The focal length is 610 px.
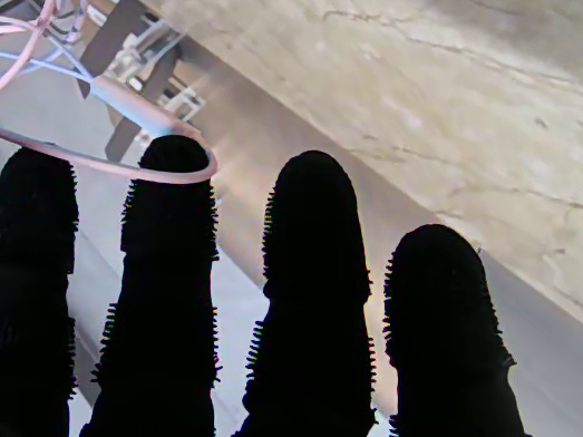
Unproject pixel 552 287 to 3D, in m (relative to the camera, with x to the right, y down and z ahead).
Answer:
(0.155, 0.041, 0.432)

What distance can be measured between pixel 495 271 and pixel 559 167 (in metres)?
0.18

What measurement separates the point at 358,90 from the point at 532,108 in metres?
0.14

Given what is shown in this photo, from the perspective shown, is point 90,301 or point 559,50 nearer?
point 559,50

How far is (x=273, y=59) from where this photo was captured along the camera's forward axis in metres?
0.48

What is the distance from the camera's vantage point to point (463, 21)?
0.28 m

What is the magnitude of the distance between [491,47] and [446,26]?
0.02 meters

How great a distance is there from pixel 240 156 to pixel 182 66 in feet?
0.46

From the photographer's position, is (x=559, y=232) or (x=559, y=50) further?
(x=559, y=232)

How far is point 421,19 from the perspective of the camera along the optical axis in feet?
0.98

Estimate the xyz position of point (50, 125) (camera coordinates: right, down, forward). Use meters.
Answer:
(-0.269, -0.103, 0.641)

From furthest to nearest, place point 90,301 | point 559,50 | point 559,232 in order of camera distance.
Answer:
point 90,301 → point 559,232 → point 559,50

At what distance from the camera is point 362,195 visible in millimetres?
536

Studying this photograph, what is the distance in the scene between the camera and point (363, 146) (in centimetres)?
49.2

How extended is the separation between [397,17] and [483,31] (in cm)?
5.0

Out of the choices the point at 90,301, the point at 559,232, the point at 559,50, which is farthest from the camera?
the point at 90,301

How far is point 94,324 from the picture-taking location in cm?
53.2

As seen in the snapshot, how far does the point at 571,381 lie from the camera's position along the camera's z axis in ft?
1.52

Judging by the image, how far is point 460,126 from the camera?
1.162 ft

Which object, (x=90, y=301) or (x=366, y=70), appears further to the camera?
(x=90, y=301)

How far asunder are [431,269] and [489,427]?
2.7cm

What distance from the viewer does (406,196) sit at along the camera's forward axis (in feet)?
1.69

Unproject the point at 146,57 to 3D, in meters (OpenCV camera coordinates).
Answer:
(-0.162, -0.181, 0.661)
